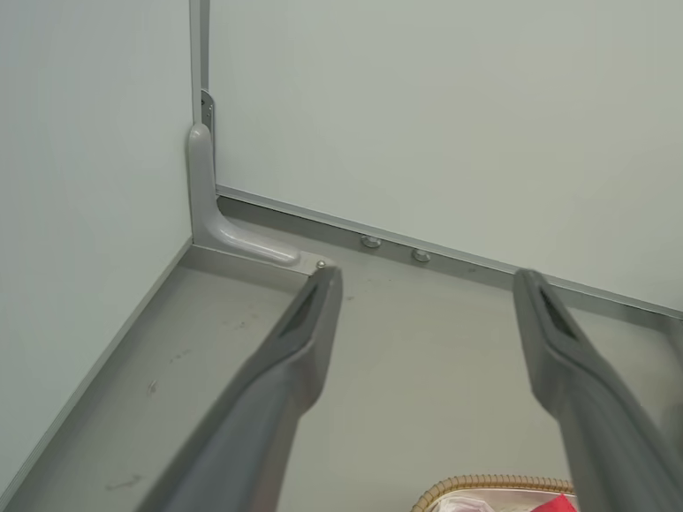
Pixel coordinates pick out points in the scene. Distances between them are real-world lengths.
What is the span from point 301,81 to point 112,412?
1.573 feet

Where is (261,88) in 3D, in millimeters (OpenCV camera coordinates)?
(-108, -235, 626)

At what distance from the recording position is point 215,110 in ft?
2.176

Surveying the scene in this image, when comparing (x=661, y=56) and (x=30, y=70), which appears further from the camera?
(x=661, y=56)

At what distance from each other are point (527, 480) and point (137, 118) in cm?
51.3

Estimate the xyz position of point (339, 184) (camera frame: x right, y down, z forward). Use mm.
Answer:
(0, -117, 703)

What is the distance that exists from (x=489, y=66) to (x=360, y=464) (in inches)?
21.10

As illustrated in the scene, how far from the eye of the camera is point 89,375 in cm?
48.4

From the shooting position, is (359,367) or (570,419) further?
(359,367)

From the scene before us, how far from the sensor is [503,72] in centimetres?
53.9

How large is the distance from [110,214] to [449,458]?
484 mm

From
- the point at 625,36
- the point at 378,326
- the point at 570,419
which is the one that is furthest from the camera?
the point at 378,326

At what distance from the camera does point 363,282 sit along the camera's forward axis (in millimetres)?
763

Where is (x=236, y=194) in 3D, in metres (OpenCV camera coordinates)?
(-0.172, -0.104, 0.759)

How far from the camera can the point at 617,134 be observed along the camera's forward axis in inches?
21.90

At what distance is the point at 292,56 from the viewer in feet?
1.932

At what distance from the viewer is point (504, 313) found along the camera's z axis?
0.758m

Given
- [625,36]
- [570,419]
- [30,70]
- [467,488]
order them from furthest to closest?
[625,36], [467,488], [30,70], [570,419]

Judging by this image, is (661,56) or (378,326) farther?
(378,326)

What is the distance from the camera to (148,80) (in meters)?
0.437

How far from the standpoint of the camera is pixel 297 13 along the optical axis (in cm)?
55.1

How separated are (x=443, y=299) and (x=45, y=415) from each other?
1.859 feet

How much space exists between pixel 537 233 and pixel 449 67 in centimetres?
31.6
